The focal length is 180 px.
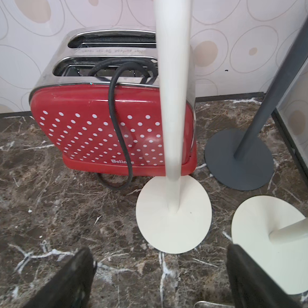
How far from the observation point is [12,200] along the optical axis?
366 millimetres

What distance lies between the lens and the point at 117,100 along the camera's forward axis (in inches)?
8.71

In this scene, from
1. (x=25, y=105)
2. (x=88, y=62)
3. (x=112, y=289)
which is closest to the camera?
(x=88, y=62)

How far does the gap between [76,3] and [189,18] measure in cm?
35.6

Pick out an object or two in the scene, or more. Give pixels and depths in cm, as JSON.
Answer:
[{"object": "dark grey rack", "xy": [236, 165], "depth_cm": 36.2}]

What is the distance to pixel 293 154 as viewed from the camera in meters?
0.383

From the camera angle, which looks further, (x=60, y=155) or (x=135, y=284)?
(x=60, y=155)

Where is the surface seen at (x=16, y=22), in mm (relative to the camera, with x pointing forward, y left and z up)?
(356, 267, 239)

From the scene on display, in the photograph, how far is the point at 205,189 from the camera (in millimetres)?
348

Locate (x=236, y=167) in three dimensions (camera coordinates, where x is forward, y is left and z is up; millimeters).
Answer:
(361, -168, -25)

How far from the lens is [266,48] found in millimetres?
404

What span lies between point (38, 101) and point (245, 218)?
365 mm

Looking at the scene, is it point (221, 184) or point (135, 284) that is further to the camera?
point (221, 184)

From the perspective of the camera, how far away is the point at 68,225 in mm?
334

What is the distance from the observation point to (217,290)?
269 millimetres

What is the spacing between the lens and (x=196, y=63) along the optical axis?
42.7cm

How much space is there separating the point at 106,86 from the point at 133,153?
11.5cm

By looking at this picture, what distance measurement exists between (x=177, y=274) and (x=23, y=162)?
0.386m
